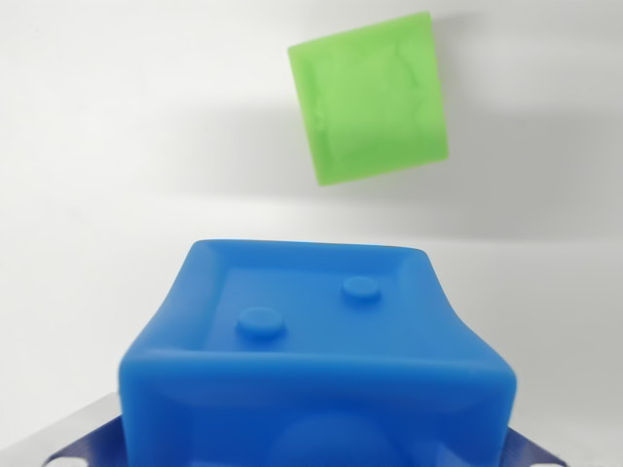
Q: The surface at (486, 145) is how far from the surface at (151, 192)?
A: The actual distance between the surface at (151, 192) and the surface at (486, 145) is close to 17.0 centimeters.
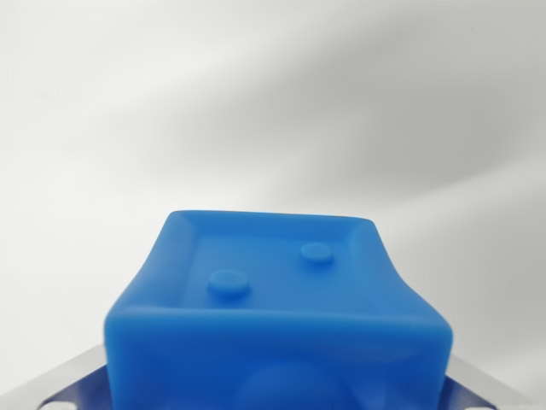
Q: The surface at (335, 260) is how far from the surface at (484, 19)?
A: The actual distance between the surface at (484, 19) and the surface at (335, 260) is close to 17.6 centimeters.
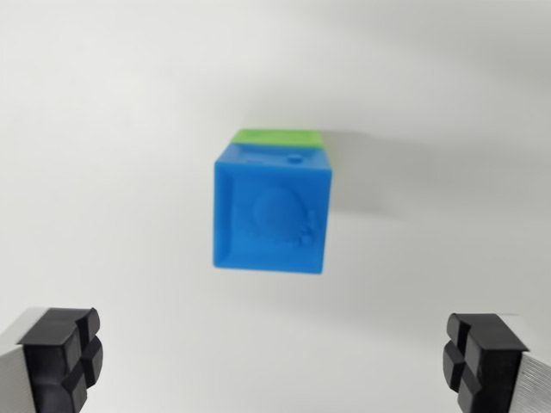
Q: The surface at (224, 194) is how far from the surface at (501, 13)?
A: The actual distance between the surface at (501, 13) and the surface at (224, 194) is close to 21.4 centimeters.
